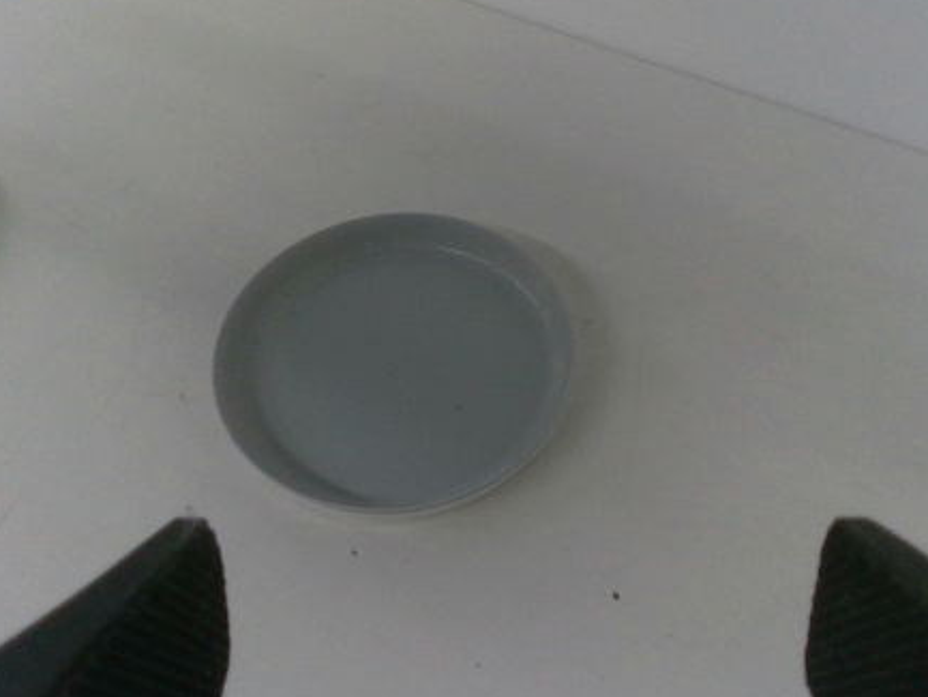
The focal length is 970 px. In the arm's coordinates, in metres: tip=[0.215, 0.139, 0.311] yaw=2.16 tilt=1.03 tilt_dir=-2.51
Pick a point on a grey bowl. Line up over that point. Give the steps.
Grey bowl: pixel (397, 357)
Spot straight below the gripper: below the image
Offset right in the image ≈ -0.066 m
Offset up in the image ≈ 0.259 m
Image right, in the arm's axes = (cos(yaw), sin(yaw)) = (cos(2.16), sin(2.16)) = (-0.556, 0.831)
Image up, in the arm's axes = (-sin(yaw), cos(yaw)) = (-0.831, -0.556)
Move = offset right * image right + offset up * image up = -0.066 * (-0.556, 0.831) + 0.259 * (-0.831, -0.556) = (-0.179, -0.199) m
Goal = tip + move = (0.215, 0.139) + (-0.179, -0.199) = (0.036, -0.060) m
Length of the move = sqrt((-0.179)^2 + (-0.199)^2) = 0.268 m
Lined up to begin with (within 0.02 m)? 0.268 >= 0.02, so no
